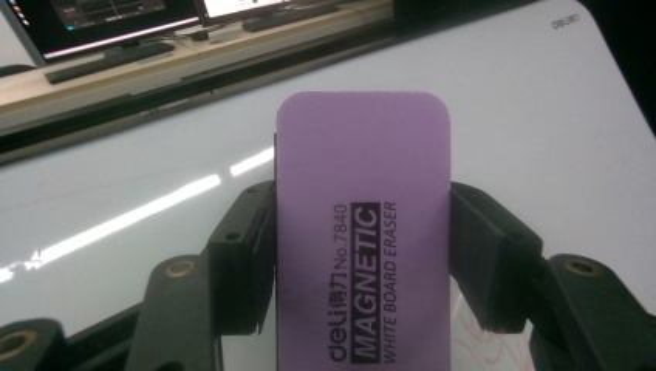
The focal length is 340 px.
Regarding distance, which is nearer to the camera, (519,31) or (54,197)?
(54,197)

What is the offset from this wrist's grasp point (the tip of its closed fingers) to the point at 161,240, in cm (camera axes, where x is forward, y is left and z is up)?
(2.7, 8.0, -1.7)

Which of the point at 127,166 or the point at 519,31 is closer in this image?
the point at 127,166

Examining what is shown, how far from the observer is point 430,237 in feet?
0.29

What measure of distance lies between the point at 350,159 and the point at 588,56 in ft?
0.81

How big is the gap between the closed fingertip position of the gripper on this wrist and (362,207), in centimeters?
2.4

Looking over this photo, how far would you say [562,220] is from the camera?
0.20m

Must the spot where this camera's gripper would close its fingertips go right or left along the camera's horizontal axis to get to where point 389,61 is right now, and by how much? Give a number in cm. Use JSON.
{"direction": "right", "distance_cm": 2.4}

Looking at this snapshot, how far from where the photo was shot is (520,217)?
19.3cm

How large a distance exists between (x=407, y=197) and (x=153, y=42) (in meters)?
1.77

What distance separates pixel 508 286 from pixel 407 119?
0.05 metres

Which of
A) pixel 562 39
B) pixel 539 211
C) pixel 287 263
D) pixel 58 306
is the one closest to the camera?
pixel 287 263

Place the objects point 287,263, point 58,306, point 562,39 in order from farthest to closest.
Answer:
point 562,39
point 58,306
point 287,263

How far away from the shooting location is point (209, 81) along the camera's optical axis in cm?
113.2

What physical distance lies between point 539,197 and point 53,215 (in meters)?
0.25

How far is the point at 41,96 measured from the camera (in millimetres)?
1083

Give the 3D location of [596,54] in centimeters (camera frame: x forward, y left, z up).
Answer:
(23.7, -19.3, 9.3)

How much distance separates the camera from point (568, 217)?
8.01 inches

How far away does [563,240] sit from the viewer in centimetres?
19.9

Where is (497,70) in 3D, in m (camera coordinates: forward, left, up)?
(0.209, -0.107, 0.072)

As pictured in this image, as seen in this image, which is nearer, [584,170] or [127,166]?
[127,166]

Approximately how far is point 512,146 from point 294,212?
16.8 cm

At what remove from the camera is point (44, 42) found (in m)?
1.40

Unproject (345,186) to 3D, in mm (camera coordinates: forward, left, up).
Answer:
(89, -5, 0)

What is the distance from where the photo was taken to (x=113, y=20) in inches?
56.51

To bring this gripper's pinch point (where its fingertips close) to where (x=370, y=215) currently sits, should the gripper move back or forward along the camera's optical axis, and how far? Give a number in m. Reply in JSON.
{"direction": "back", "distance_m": 0.024}
